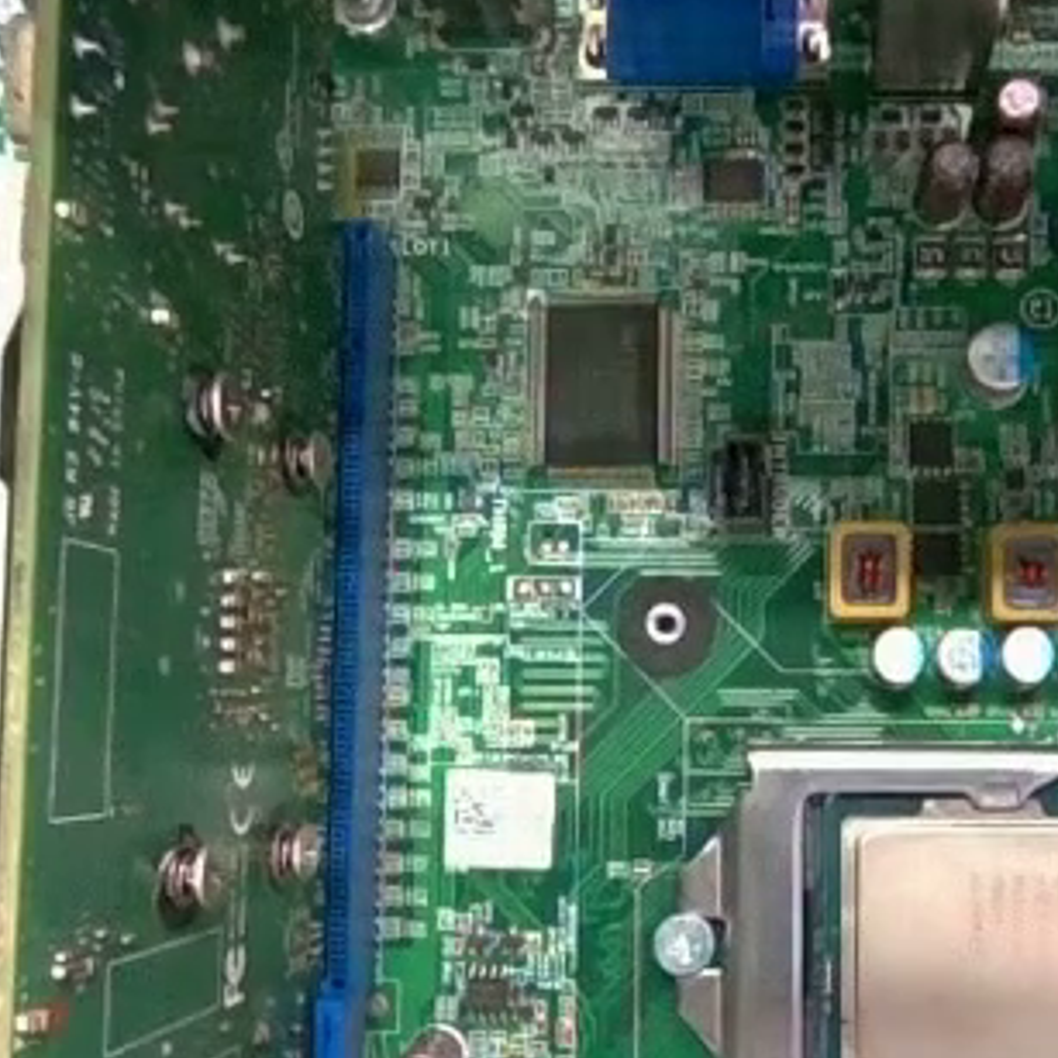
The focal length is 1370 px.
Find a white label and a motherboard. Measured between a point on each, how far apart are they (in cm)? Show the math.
White label: pixel (497, 804), depth: about 16.4 cm
Motherboard: pixel (987, 628), depth: about 16.0 cm
Offset across the image: about 6.2 cm
Depth offset = 16.4 - 16.0 = 0.4 cm
Total distance = sqrt(offset across the image^2 + depth offset^2) = sqrt(6.2^2 + 0.4^2) = 6.2 cm
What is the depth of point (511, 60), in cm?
17.0
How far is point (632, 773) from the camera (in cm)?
16.4
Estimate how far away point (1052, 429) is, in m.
0.17
